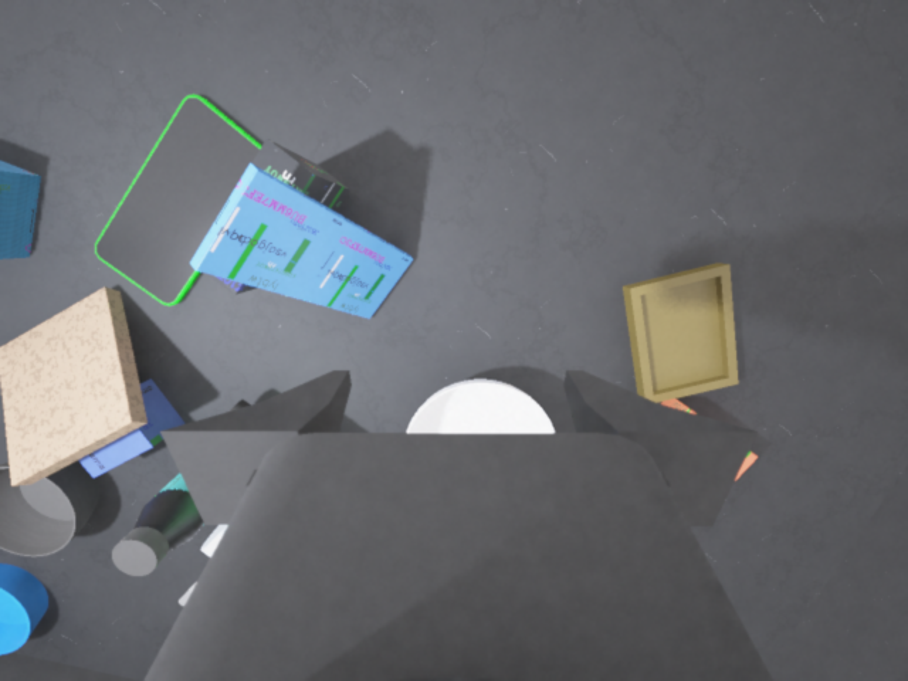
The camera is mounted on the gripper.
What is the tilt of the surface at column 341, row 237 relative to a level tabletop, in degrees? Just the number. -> 55
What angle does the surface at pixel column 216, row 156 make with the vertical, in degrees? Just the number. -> 90
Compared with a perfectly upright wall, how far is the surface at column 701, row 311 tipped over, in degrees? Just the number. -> 90
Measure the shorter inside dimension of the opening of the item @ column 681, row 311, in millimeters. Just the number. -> 69
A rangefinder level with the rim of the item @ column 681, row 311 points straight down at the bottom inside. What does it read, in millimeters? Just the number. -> 8
